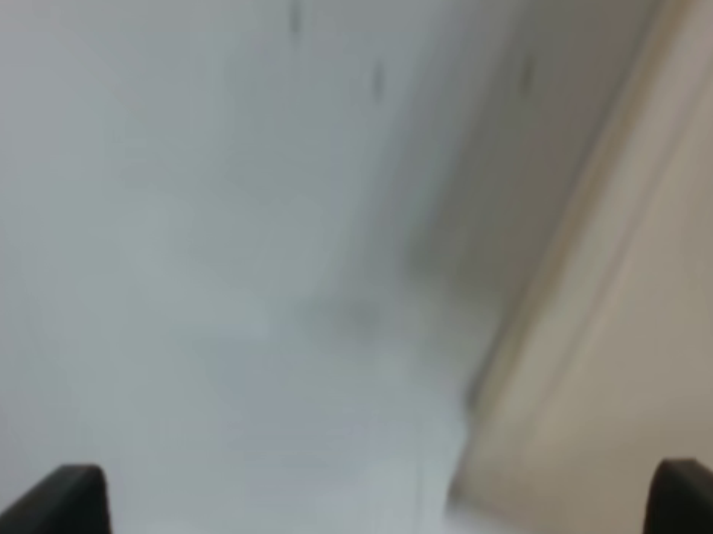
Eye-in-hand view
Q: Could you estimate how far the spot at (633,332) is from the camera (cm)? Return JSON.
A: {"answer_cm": 24.0}
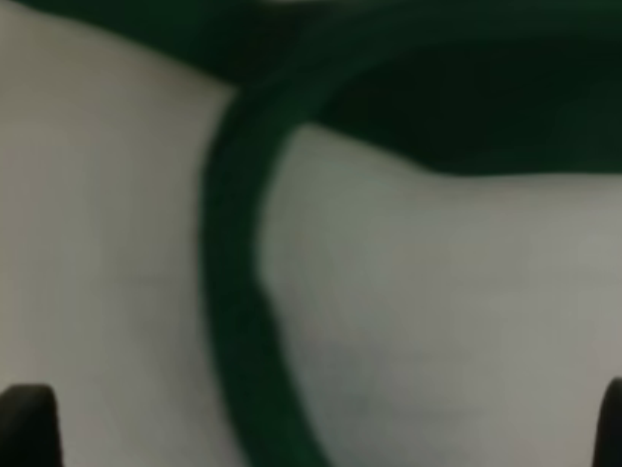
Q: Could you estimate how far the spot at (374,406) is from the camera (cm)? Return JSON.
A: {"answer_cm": 25.3}
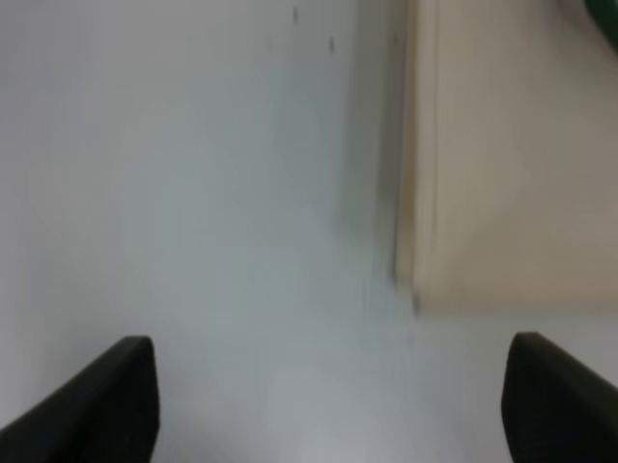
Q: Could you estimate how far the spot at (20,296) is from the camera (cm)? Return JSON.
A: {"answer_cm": 33.2}
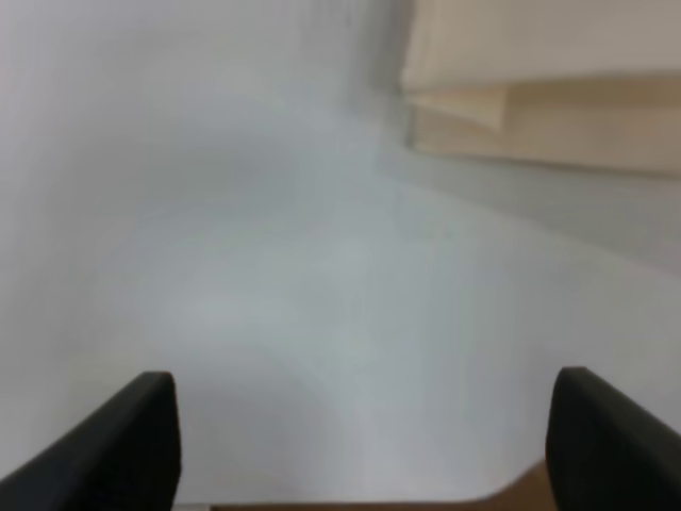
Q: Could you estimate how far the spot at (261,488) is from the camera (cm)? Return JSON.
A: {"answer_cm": 32.8}
